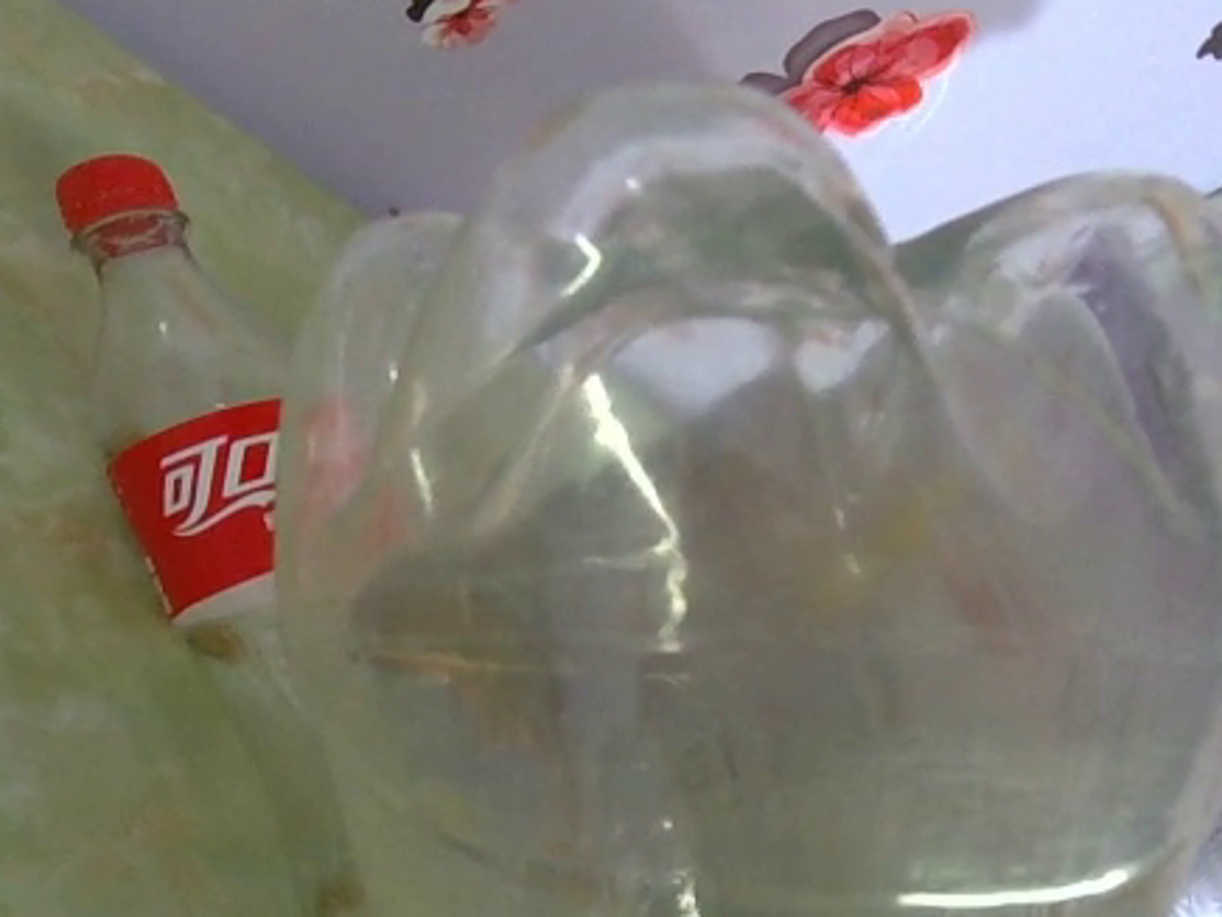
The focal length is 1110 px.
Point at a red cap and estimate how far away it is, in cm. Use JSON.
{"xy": [107, 186], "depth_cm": 30.6}
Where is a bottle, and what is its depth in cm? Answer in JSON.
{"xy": [189, 382], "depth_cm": 30.1}
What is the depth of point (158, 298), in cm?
31.1
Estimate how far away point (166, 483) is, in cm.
29.4
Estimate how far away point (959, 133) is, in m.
0.611
